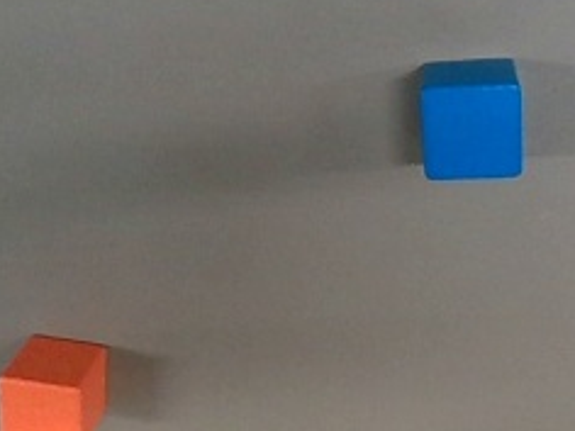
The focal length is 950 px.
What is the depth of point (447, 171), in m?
0.479
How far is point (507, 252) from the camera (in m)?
0.547
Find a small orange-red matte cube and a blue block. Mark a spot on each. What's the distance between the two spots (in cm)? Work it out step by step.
Small orange-red matte cube: at (52, 390), depth ≈ 54.8 cm
Blue block: at (469, 98), depth ≈ 46.6 cm
Gap in the image plane ≈ 28.5 cm
Depth gap = 54.8 − 46.6 = 8.2 cm
Total distance = √(gap in the image plane² + depth gap²) = √(28.5² + 8.2²) = 29.7 cm
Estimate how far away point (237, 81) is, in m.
0.517
